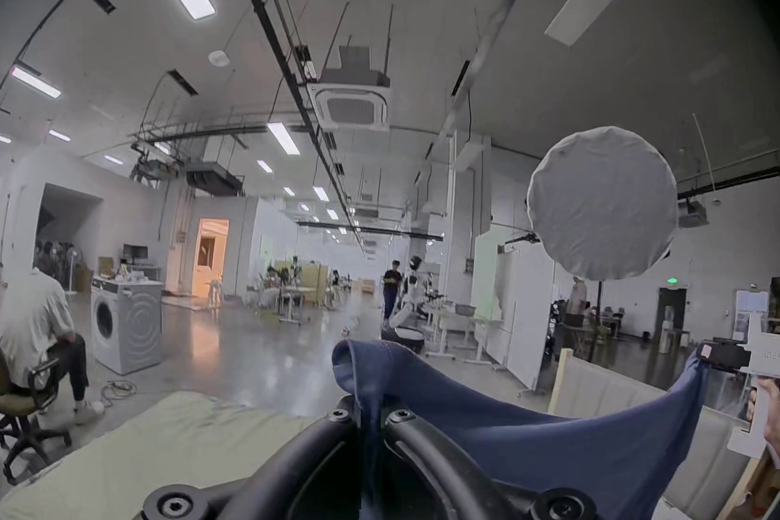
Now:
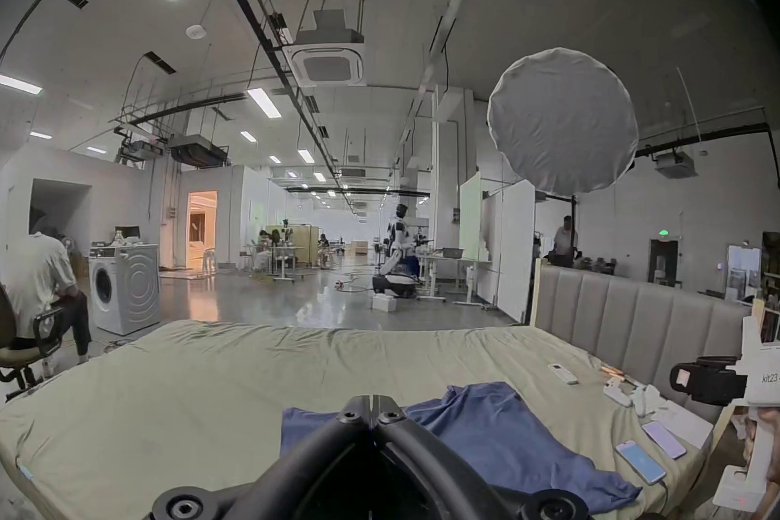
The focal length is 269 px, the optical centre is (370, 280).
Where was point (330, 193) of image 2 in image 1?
[341, 230]
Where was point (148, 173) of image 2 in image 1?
[162, 193]
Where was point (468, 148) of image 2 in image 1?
[484, 197]
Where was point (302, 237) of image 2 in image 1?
[311, 275]
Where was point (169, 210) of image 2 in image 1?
[179, 234]
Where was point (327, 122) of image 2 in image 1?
[343, 159]
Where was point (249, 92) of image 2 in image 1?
[270, 126]
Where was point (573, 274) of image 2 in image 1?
[600, 373]
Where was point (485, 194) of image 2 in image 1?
[500, 249]
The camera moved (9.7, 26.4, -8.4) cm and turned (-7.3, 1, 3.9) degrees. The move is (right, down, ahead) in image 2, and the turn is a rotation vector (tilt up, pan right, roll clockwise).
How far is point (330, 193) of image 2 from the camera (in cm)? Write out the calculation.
Same point in image 1: (341, 230)
Lens distortion: small
Corrected for the turn = (341, 230) rotated by (7.3, -1, -3.9) degrees = (331, 196)
Parallax in y = 196 - 193 = 3 px, too small to triangulate
Depth ~ 749.8 cm
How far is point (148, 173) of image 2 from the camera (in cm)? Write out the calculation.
Same point in image 1: (162, 193)
Lens distortion: too large to triangulate
Depth ~ 538.0 cm
